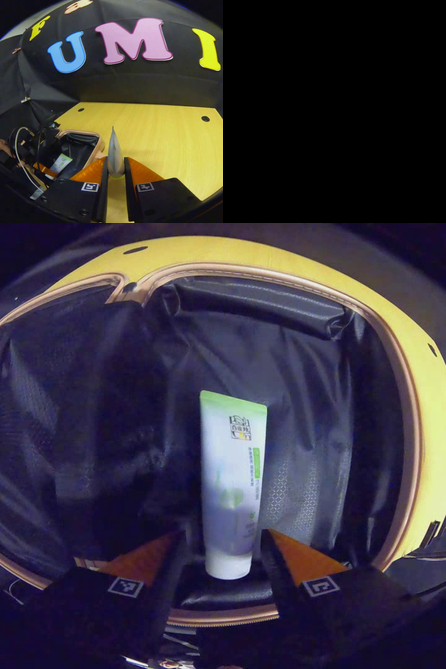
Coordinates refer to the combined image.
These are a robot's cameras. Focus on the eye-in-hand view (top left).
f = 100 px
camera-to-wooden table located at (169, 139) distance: 35 cm
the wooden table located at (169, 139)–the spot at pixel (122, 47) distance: 55 cm
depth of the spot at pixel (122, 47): 42 cm
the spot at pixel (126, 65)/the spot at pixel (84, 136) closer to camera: The spot at pixel (84, 136)
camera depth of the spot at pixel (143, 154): 33 cm
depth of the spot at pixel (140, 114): 56 cm
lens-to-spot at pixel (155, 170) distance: 25 cm
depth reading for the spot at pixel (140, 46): 38 cm
